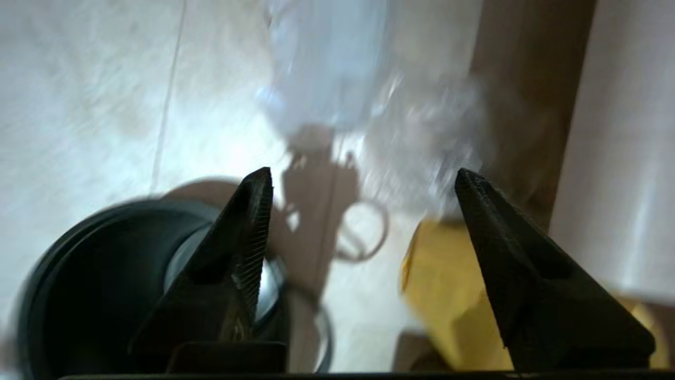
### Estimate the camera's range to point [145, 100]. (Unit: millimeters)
That's 562 millimeters.

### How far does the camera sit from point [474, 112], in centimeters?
Roughly 57.3 centimeters.

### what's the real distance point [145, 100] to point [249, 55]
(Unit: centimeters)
About 18.9 centimeters apart.

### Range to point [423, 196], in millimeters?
Maybe 552 millimeters.

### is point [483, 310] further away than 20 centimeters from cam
yes

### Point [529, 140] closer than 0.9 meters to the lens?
yes

